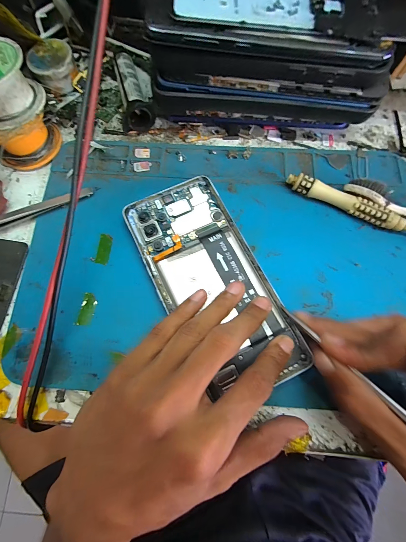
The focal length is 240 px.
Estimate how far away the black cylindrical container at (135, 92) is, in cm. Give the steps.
Edges: (126, 53), (137, 133)
Physical size: about 7.0 cm
Size in the image = sqrt((137 - 126)^2 + (133 - 53)^2) = 81 px
Distance = focal length * physical size / size in the image = 240 * 7.0 / 81 = 20.7 cm
